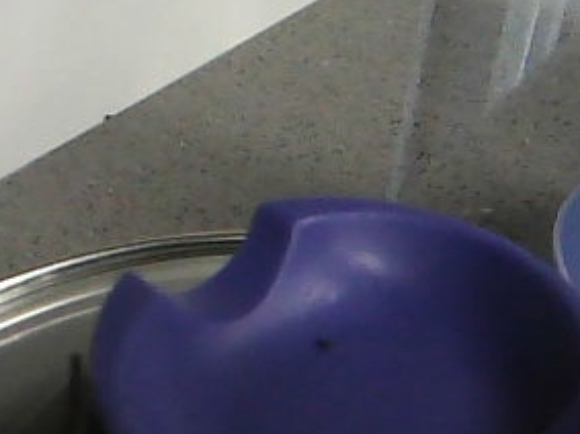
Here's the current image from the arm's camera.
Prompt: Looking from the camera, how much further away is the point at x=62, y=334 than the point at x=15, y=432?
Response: approx. 9.8 cm

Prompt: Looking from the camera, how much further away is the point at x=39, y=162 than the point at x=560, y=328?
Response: approx. 35.3 cm

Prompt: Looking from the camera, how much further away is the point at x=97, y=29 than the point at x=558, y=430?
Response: approx. 36.6 cm

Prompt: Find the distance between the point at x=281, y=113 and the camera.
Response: approx. 52.9 cm

